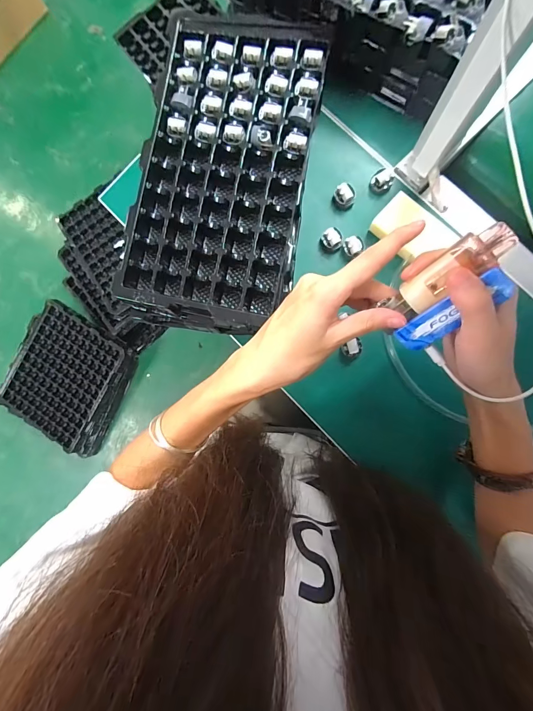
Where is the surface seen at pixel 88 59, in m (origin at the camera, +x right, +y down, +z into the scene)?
(-0.712, -1.183, 1.293)

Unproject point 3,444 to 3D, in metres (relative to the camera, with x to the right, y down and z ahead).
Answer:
(-0.996, 0.335, 1.253)

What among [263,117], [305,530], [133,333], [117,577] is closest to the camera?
[117,577]

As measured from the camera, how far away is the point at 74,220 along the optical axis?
1.10 m

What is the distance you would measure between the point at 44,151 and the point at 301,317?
1.62 m

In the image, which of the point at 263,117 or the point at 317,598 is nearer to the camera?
the point at 317,598

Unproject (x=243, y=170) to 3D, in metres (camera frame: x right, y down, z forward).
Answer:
(-0.028, -0.222, 0.392)

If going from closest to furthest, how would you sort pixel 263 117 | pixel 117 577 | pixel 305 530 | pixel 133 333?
pixel 117 577, pixel 305 530, pixel 263 117, pixel 133 333

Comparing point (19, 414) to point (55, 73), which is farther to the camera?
point (55, 73)

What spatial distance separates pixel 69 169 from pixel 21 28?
58.6 cm

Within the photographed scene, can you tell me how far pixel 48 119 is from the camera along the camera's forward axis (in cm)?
131.6

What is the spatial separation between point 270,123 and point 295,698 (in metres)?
0.49

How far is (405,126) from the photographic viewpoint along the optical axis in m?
0.42

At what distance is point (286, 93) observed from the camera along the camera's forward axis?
1.273 feet

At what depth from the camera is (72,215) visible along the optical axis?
3.609ft

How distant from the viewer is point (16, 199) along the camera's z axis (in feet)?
4.22

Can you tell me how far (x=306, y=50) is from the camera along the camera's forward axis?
0.38m

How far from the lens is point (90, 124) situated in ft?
4.29

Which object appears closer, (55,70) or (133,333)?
(133,333)

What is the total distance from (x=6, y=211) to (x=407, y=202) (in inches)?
59.66

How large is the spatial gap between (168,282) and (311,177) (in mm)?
234

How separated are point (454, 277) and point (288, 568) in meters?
0.22

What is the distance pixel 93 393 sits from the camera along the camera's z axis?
1116 millimetres
